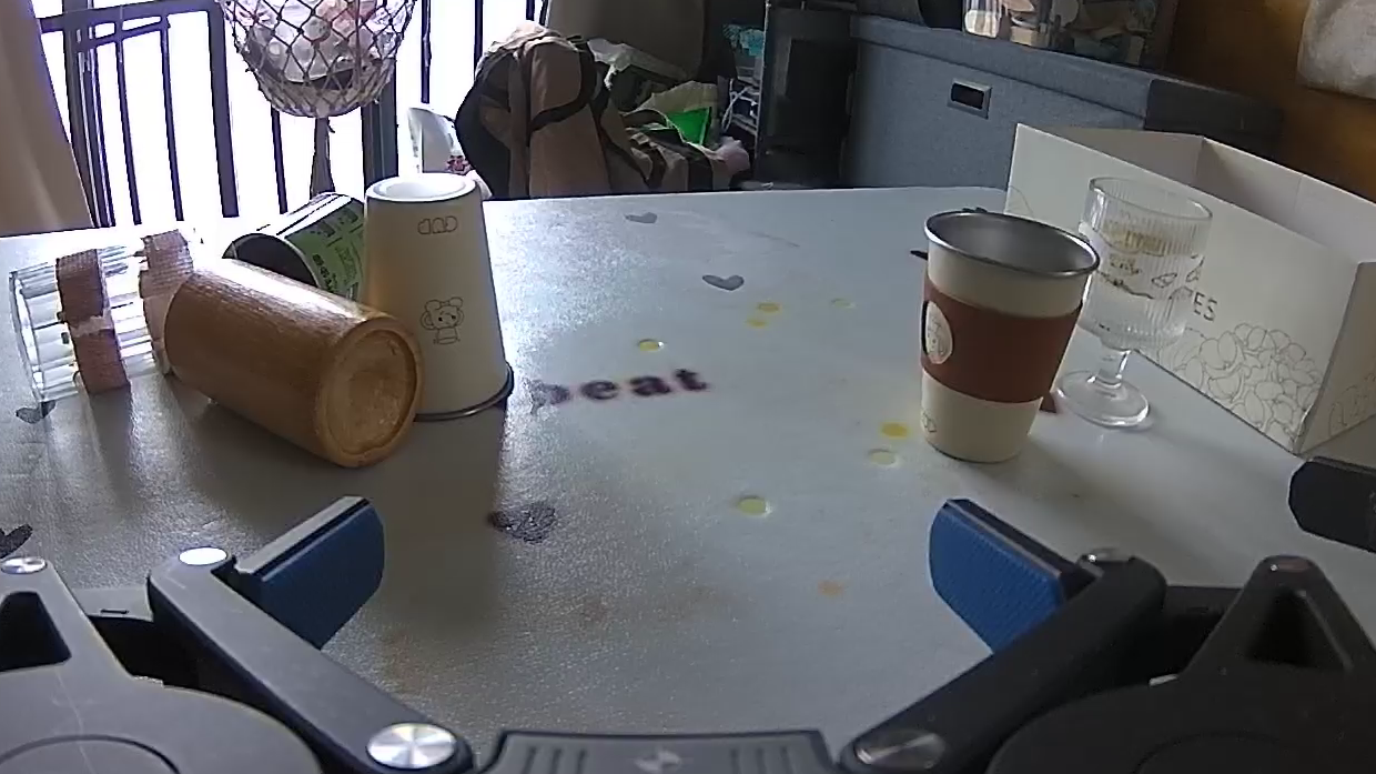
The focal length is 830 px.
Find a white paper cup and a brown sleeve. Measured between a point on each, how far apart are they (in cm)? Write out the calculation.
White paper cup: pixel (434, 298), depth ≈ 37.1 cm
Brown sleeve: pixel (998, 348), depth ≈ 34.0 cm
Offset across the image ≈ 25.2 cm
Depth offset = 37.1 - 34.0 = 3.1 cm
Distance = sqrt(offset across the image^2 + depth offset^2) = sqrt(25.2^2 + 3.1^2) = 25.4 cm
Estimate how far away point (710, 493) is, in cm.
34.4
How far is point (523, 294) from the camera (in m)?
0.529
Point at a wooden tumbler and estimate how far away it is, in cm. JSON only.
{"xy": [293, 361], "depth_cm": 31.9}
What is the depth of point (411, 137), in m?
2.002
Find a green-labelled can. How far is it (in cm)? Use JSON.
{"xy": [310, 248], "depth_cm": 41.3}
